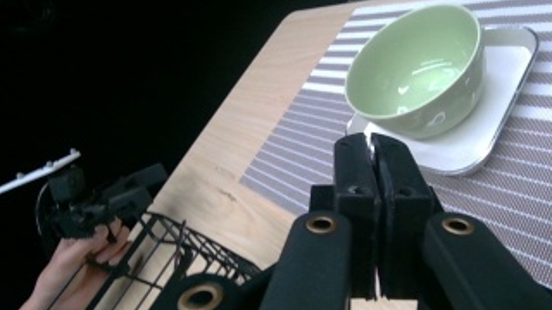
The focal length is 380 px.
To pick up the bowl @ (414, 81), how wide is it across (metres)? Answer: about 0.117 m
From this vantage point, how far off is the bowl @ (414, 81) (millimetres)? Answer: about 362 mm
